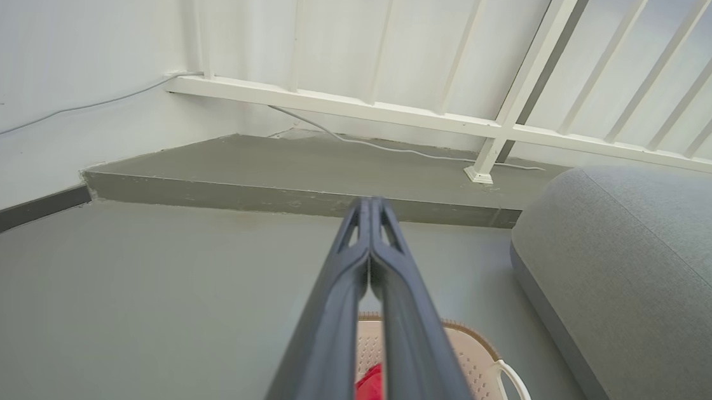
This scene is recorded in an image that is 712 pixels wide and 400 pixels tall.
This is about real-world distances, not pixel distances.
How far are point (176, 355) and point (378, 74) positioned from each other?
2.233 ft

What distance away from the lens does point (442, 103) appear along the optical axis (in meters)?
0.79

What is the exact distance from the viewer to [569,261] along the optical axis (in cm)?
53.5

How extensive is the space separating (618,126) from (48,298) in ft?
4.65

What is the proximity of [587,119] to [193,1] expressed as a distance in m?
1.15

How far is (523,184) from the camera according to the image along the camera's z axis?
0.99 metres

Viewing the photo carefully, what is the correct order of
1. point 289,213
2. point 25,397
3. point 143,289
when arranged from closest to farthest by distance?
point 25,397 → point 143,289 → point 289,213

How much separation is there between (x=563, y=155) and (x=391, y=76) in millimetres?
743

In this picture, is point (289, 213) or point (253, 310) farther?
point (289, 213)

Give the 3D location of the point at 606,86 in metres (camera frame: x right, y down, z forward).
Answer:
(0.761, -0.347, 0.902)

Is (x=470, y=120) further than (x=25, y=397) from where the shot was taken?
Yes

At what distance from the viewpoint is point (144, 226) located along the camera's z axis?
0.65m

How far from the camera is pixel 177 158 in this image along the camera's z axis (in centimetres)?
73.8

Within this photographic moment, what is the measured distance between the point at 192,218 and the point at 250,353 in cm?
34.5

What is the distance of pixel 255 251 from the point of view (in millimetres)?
662

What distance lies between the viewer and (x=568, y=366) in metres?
0.55

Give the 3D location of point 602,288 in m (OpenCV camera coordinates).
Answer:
(0.382, 0.138, 0.471)

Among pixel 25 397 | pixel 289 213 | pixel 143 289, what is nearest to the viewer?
pixel 25 397

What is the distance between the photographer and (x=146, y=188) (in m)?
0.68

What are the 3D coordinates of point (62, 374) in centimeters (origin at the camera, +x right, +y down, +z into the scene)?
(-41.4, 24.8, 42.0)

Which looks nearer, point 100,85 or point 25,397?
point 25,397

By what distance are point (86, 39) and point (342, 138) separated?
641 mm

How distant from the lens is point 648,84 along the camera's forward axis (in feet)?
2.69
